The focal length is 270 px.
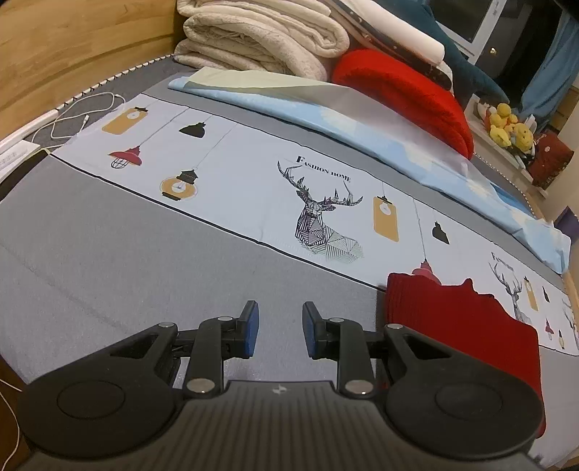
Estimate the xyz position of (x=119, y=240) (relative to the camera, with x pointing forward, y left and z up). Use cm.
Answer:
(33.1, 22.9, 0.3)

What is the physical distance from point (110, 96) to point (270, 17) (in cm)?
53.6

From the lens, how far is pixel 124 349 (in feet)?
0.24

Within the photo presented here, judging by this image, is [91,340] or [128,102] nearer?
[91,340]

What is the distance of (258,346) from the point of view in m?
0.31

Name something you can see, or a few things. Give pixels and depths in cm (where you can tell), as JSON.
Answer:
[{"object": "wooden headboard", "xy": [72, 47]}, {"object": "white cable", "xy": [85, 119]}, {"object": "bare grey sheet", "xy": [144, 261], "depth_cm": 32.7}, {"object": "bright red pillow", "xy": [409, 97], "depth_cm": 67.4}, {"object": "light blue folded sheet", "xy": [362, 120], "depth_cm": 74.5}]

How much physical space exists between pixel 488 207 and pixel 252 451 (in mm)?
1031

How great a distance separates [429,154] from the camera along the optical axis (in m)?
0.79

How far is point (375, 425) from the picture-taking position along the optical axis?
0.150 feet

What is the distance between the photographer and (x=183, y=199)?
0.41m

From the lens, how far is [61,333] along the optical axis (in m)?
0.23

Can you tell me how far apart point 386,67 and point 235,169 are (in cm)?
59.5

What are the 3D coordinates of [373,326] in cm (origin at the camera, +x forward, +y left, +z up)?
(36.6, -13.4, -12.3)

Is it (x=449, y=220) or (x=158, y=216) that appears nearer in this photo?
(x=158, y=216)

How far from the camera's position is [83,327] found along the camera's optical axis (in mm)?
247

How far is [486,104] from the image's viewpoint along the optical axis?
4.485ft

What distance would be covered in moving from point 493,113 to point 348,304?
1644mm
